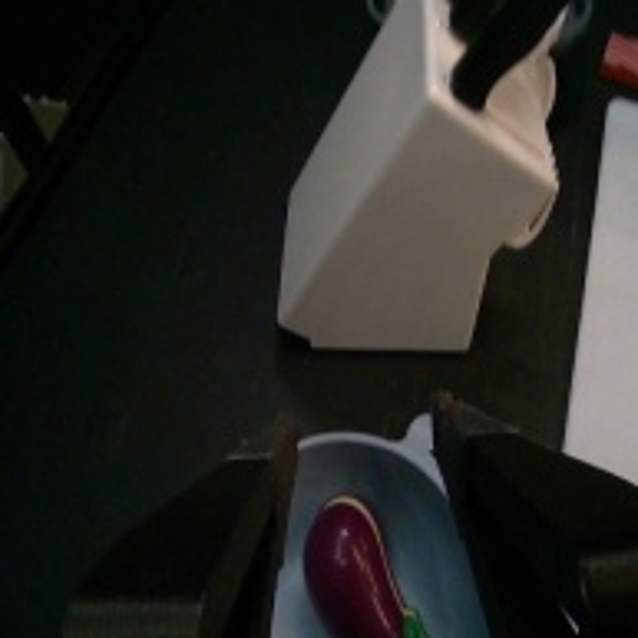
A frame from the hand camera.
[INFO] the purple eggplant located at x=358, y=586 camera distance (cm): 24
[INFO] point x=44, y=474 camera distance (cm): 33
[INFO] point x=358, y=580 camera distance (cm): 25
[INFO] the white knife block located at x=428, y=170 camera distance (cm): 23
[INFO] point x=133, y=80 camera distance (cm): 48
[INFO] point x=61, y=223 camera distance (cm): 41
